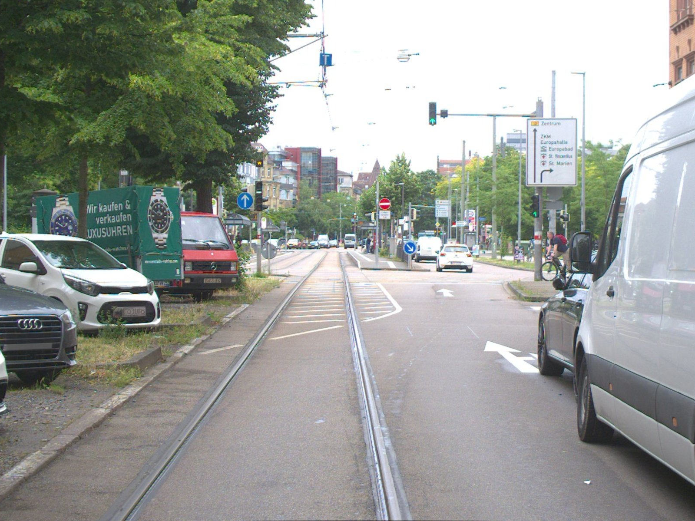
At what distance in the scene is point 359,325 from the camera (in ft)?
84.8

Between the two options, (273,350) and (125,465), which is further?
(273,350)

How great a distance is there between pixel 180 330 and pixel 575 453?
12.0m

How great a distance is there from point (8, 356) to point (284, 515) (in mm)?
3604

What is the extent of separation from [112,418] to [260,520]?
440cm

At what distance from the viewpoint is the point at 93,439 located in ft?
36.4

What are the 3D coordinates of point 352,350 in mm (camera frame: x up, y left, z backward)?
(-1206, -64, -20036)

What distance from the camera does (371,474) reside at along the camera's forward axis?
959 cm

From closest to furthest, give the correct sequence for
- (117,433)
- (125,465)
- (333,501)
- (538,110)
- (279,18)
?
(333,501) → (125,465) → (117,433) → (279,18) → (538,110)

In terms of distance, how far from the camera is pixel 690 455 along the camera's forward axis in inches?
304

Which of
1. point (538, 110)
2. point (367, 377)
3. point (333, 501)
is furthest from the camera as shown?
point (538, 110)

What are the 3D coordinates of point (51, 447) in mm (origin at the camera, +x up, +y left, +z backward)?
(-1308, 2086, -10510)

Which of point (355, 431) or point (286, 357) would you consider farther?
point (286, 357)

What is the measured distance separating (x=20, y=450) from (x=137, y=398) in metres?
3.28

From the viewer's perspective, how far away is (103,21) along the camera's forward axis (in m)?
16.8

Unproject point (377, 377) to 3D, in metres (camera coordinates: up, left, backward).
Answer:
(-1.28, -0.33, -16.39)

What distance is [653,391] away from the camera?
28.5ft

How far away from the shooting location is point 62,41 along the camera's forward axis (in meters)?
17.3

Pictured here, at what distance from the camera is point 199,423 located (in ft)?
40.5

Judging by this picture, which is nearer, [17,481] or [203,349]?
[17,481]

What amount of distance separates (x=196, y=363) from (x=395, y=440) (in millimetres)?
6737

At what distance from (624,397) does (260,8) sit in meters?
21.8

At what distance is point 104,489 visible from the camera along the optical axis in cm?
892
